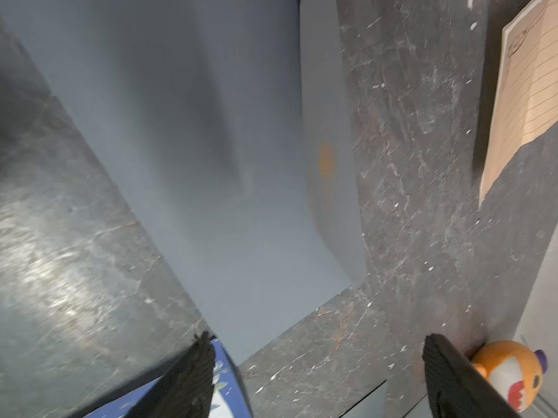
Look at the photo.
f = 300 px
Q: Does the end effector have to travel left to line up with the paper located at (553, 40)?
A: No
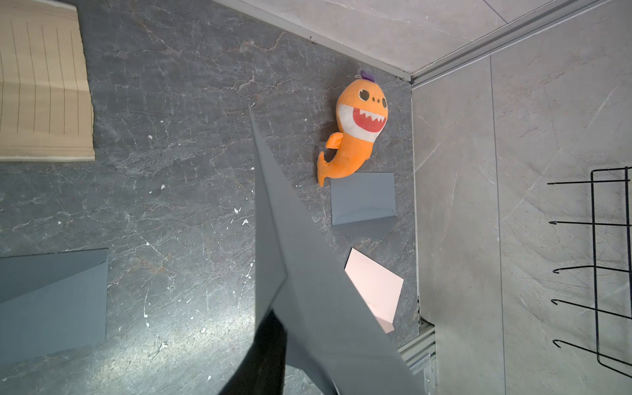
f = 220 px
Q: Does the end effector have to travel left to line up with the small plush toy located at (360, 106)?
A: No
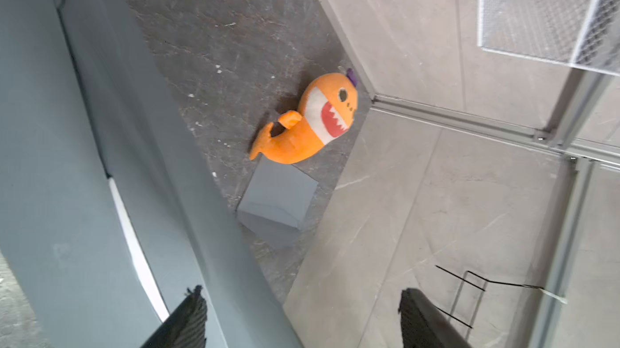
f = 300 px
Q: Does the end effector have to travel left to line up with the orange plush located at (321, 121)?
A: No
